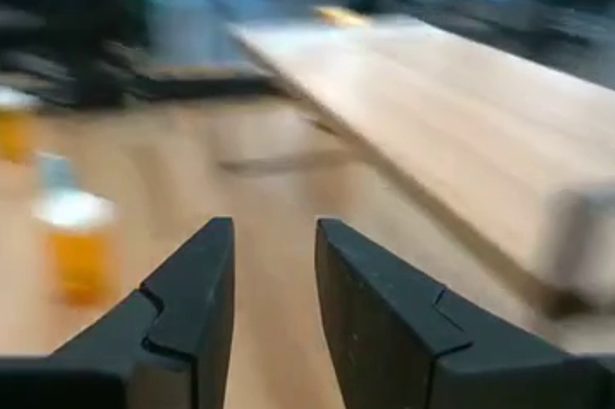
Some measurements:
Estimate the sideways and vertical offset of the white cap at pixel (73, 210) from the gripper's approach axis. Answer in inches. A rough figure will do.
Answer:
4 in left, 4 in down.
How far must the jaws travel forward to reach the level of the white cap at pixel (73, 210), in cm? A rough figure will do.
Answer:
22 cm.
